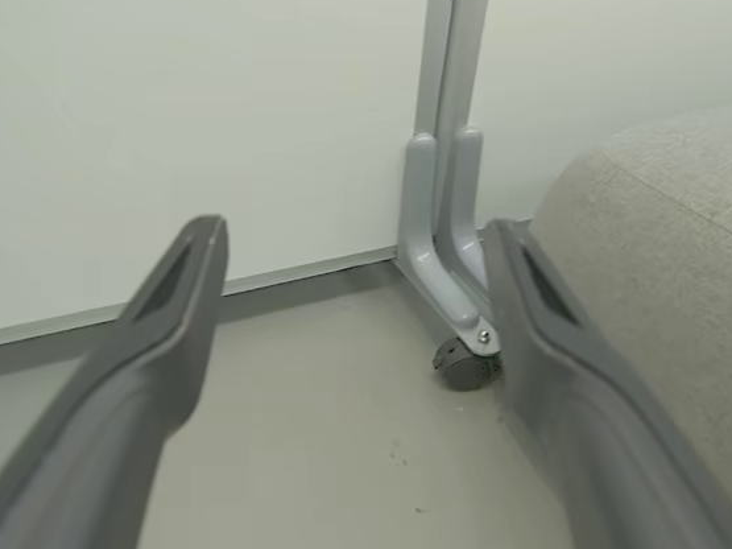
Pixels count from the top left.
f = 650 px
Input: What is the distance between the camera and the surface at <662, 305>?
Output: approximately 47.5 cm
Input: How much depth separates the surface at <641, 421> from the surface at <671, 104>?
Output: approximately 86.1 cm
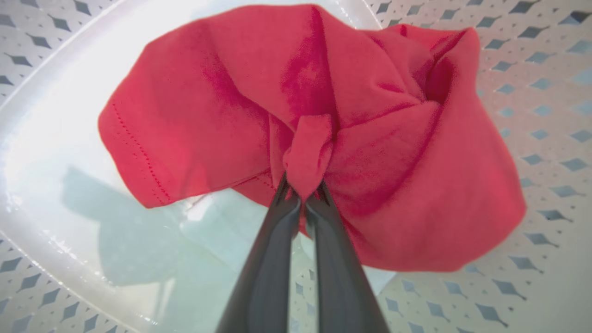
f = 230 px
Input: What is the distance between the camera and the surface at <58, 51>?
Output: approximately 9.2 cm
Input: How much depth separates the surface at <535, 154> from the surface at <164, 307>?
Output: approximately 3.1 cm
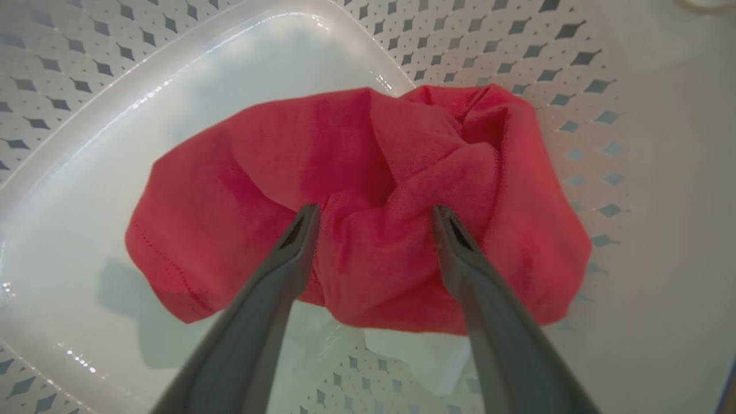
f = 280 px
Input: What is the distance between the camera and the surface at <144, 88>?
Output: approximately 13.5 cm
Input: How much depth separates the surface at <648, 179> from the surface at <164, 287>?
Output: approximately 2.2 cm
